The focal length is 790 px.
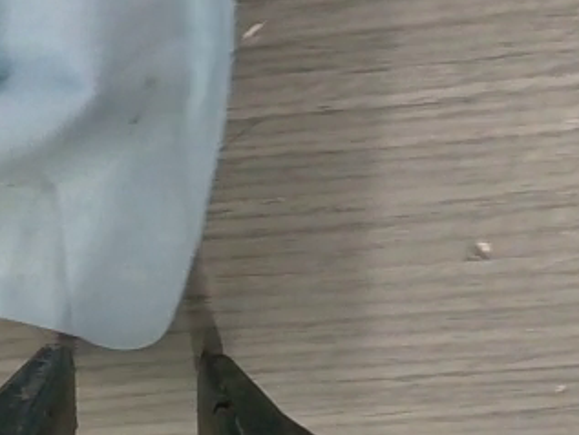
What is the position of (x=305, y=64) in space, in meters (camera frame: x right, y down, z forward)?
(0.002, -0.023, 0.124)

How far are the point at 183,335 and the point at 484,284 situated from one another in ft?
0.18

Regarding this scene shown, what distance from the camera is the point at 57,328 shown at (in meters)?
0.14

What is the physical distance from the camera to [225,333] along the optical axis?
145 mm

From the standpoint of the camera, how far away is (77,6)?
0.337ft

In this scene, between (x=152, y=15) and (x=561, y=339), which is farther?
(x=561, y=339)

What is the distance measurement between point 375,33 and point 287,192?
0.03 meters

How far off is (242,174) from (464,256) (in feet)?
0.13

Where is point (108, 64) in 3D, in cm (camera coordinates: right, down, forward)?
(-2.4, -2.0, 10.5)

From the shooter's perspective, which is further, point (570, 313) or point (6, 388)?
point (570, 313)

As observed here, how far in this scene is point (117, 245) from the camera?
0.13 meters

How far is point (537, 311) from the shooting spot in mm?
147

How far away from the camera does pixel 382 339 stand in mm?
148

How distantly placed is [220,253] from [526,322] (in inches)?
2.20

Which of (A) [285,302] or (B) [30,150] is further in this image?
(A) [285,302]

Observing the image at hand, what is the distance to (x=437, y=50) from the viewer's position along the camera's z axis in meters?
0.12

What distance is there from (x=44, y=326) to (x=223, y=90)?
2.22 inches

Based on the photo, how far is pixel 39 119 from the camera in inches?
4.18

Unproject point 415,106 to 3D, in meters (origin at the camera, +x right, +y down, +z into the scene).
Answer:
(0.019, -0.017, 0.129)

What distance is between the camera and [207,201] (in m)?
0.13
